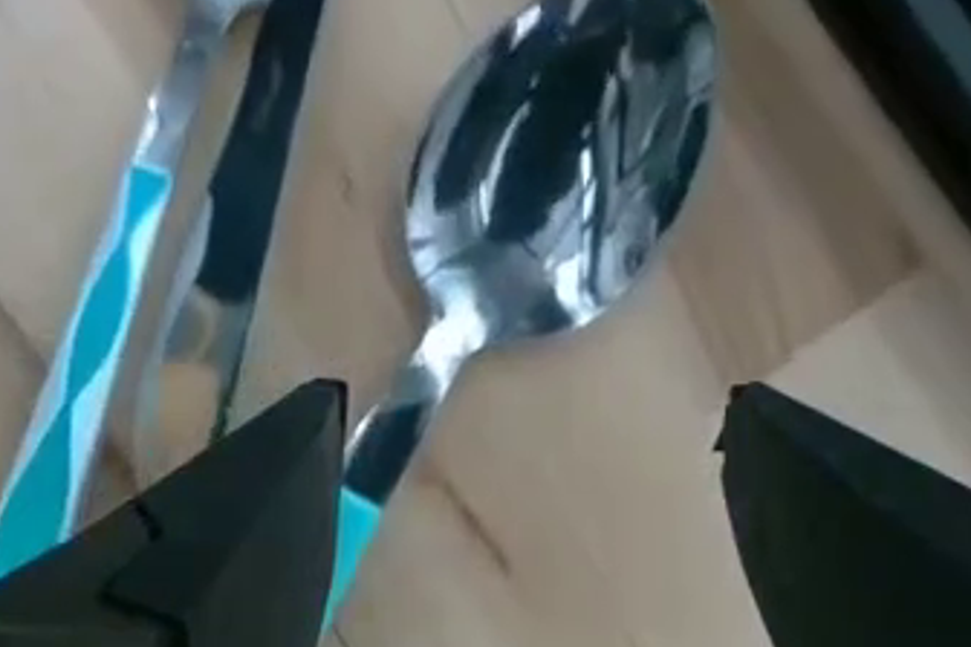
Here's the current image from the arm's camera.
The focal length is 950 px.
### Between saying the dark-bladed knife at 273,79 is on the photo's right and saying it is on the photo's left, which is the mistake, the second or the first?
the first

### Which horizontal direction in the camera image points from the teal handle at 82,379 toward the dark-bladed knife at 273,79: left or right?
right

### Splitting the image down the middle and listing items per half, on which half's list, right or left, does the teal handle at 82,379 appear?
left

